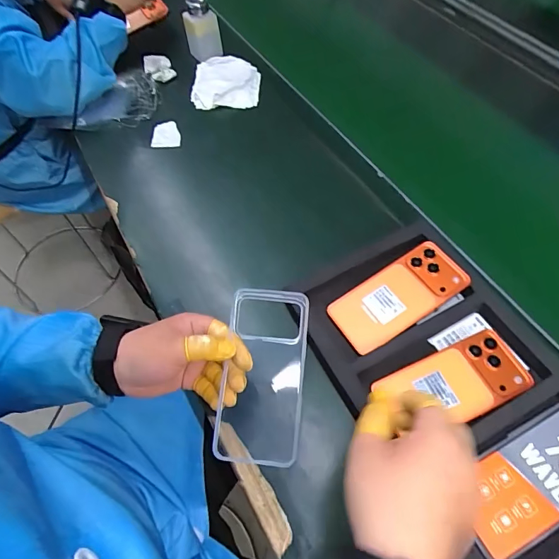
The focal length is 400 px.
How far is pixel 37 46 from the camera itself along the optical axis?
65.3 cm

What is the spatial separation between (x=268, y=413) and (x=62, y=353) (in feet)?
0.734

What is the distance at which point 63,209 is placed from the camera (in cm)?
103.7

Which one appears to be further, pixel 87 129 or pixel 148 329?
pixel 87 129

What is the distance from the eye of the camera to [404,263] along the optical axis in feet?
1.671

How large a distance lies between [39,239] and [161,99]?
3.177 ft

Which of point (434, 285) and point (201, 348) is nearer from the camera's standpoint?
point (201, 348)

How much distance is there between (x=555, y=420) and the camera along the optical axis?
1.346 feet

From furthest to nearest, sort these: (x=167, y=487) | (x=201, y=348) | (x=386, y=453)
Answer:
1. (x=167, y=487)
2. (x=201, y=348)
3. (x=386, y=453)

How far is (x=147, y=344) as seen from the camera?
39.8 centimetres

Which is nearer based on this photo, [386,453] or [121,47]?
[386,453]

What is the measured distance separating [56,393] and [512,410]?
0.461 meters

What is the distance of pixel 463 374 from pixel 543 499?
0.129m

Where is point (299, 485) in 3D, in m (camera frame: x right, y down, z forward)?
(0.020, 0.211, 0.413)

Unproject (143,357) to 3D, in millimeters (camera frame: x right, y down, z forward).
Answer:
(-132, 76, 390)

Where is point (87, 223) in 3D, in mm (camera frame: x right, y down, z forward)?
(-690, -201, 1450)

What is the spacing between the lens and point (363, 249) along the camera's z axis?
0.530 metres

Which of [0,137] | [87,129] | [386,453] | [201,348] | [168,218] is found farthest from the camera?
[0,137]

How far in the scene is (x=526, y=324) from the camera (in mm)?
466

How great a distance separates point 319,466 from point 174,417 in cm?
25.0

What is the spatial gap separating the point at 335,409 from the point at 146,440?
265 mm

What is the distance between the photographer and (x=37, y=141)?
0.909 metres

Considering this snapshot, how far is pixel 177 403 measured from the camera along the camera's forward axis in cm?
59.9
